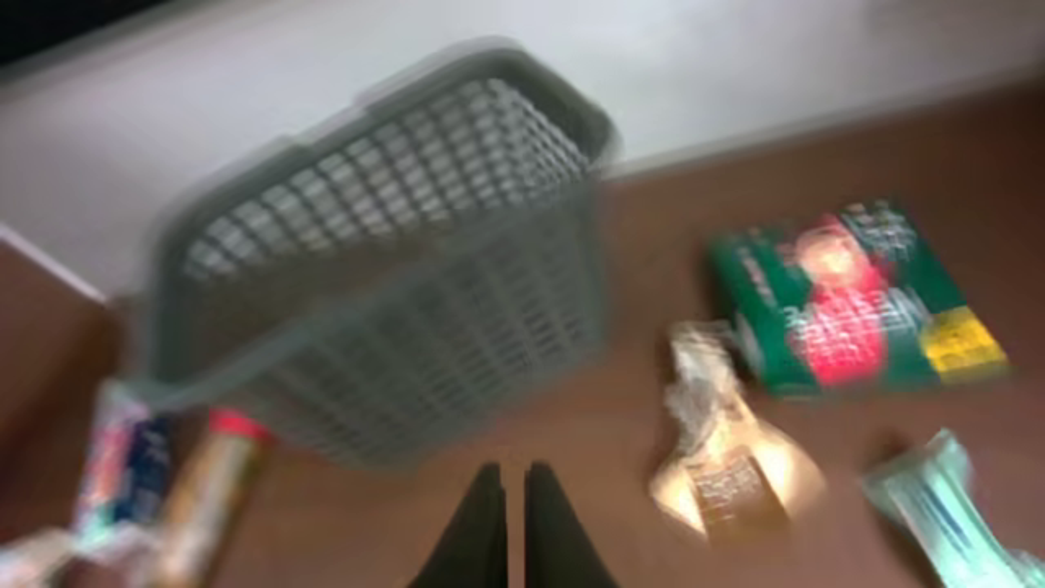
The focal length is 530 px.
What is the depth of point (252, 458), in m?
0.672
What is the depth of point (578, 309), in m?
0.551
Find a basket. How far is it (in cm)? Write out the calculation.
Pixel: (376, 296)
Edge pixels: (152, 405), (591, 173)
Apparent size = sqrt((591 - 152)^2 + (405 - 173)^2) = 497 px
Physical size: about 36.1 cm
Depth = focal length * physical size / apparent size = 530 * 36.1 / 497 = 38.5 cm
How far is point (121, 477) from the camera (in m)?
0.647
